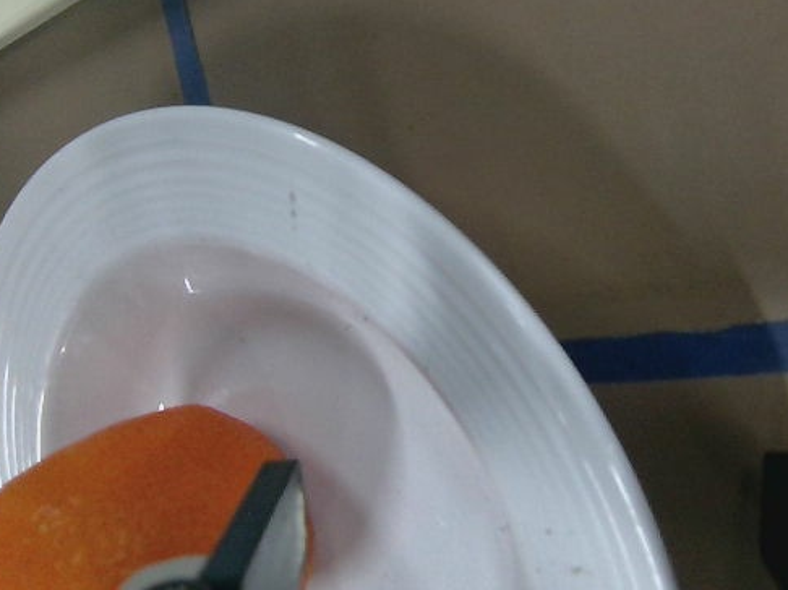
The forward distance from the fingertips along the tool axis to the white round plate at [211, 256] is 2.4 cm.
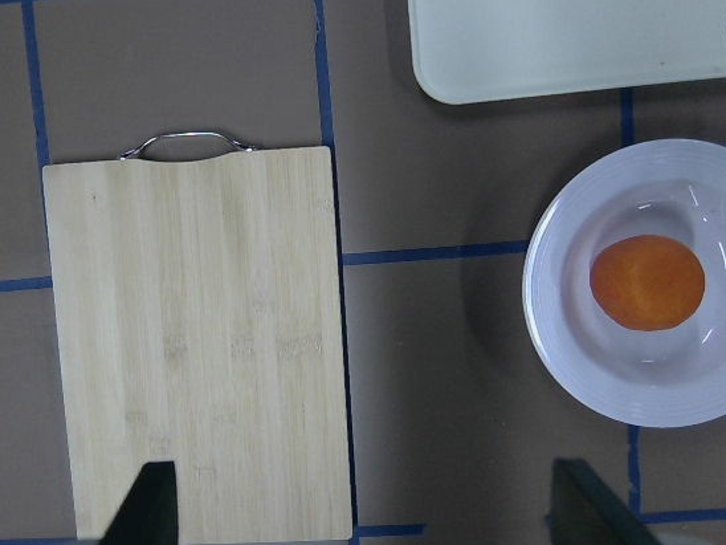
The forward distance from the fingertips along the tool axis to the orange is 29.2 cm.
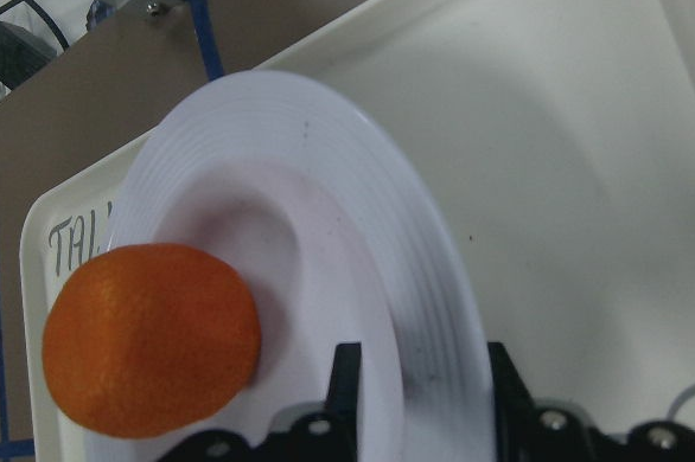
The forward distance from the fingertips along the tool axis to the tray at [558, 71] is 3.3 cm.
